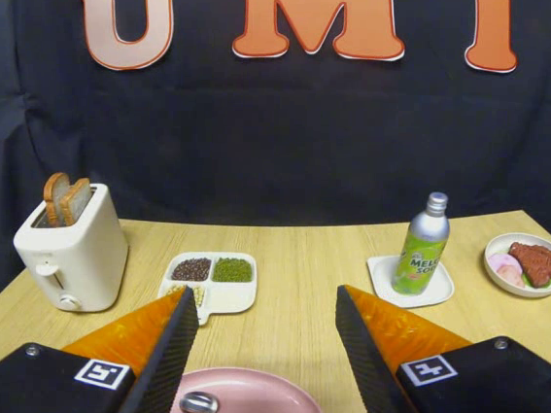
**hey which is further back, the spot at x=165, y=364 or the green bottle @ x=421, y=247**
green bottle @ x=421, y=247

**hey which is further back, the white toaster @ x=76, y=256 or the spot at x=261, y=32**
spot at x=261, y=32

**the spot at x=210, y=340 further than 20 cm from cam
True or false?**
True

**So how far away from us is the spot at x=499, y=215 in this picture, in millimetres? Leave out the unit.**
644

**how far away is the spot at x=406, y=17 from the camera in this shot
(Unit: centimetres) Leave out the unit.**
49.0

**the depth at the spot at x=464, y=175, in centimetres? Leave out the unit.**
68.1

